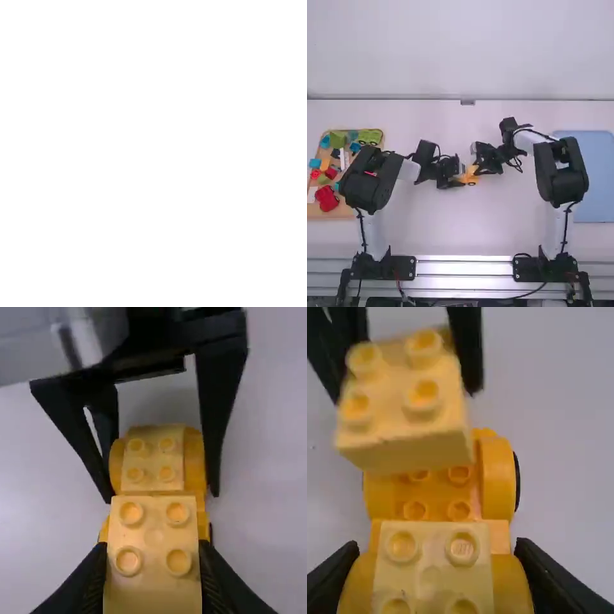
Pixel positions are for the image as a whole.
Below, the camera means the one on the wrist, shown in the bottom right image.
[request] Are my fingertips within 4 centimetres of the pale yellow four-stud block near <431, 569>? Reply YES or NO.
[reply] YES.
